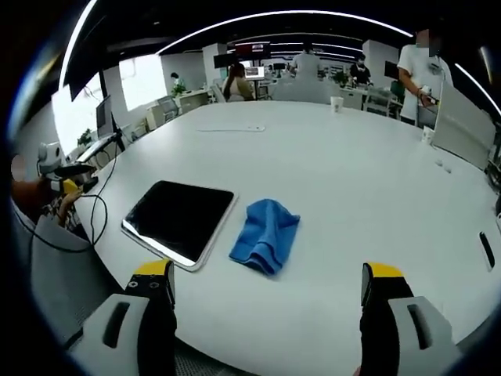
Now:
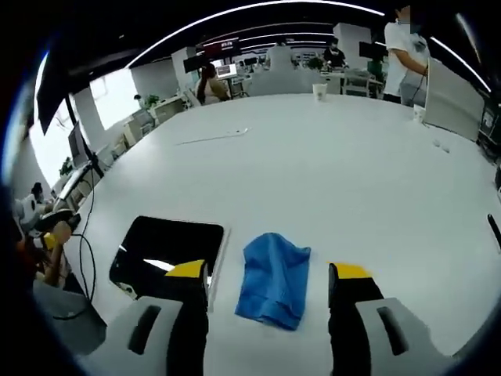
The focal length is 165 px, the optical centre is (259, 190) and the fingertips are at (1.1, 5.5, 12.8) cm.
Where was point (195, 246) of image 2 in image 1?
[206, 206]
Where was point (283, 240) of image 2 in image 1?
[279, 206]
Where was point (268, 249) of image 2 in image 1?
[266, 209]
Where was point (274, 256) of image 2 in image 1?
[269, 216]
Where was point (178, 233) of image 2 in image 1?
[193, 195]
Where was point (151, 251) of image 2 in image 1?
[166, 207]
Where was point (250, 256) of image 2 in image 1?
[251, 213]
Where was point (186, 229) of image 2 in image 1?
[201, 193]
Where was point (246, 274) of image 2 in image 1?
[245, 227]
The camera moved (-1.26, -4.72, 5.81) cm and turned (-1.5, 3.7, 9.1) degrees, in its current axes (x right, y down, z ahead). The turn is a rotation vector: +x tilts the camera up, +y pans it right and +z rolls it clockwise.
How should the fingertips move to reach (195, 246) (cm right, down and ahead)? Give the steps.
Same point in image 1: (206, 206)
Lens distortion: too large to triangulate
Depth ≈ 21.8 cm
Right of the camera ≈ -9.3 cm
Down from the camera ≈ 8.1 cm
From the fingertips = (right, down, depth) - fingertips = (-9.3, 8.1, 21.8) - (1.1, 5.5, 12.8) = (-10.4, 2.6, 9.0) cm
Between the fingers? no
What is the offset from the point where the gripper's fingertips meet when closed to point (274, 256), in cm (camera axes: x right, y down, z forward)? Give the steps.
Same point in image 1: (269, 216)
Lens distortion: too large to triangulate
Depth ≈ 17.1 cm
Right of the camera ≈ 1.7 cm
Down from the camera ≈ 7.2 cm
From the fingertips = (right, down, depth) - fingertips = (1.7, 7.2, 17.1) - (1.1, 5.5, 12.8) = (0.6, 1.7, 4.3) cm
Between the fingers? no
